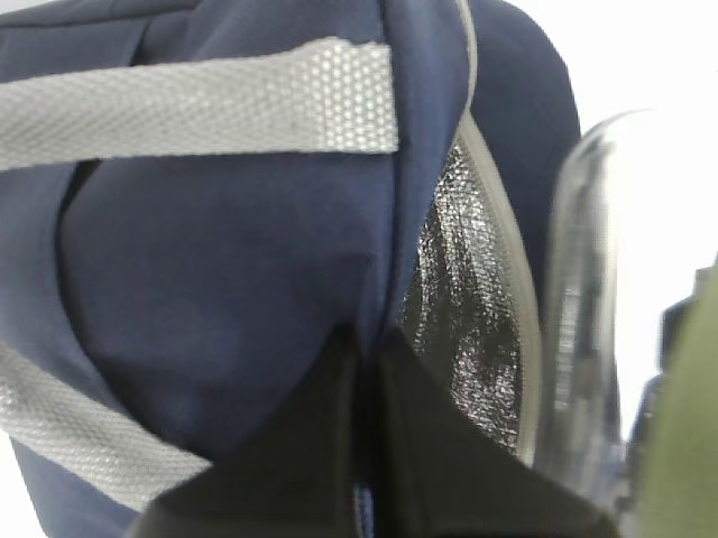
Query: The point at <297, 462> vs the point at <325, 364>, which is nearer the lens?
Result: point at <297, 462>
Query: What's the distance from my viewpoint to the point at <287, 450>? I need it in inches. Roughly is fine.
Result: 3
Query: Work out how far the point at <301, 430> is from the camera's viewpoint. I need it in inches. Roughly is fine.
Result: 3
Query: How much is the distance from the point at <301, 430> to the point at <473, 481>? I need it in inches. Roughly is fine.
Result: 1
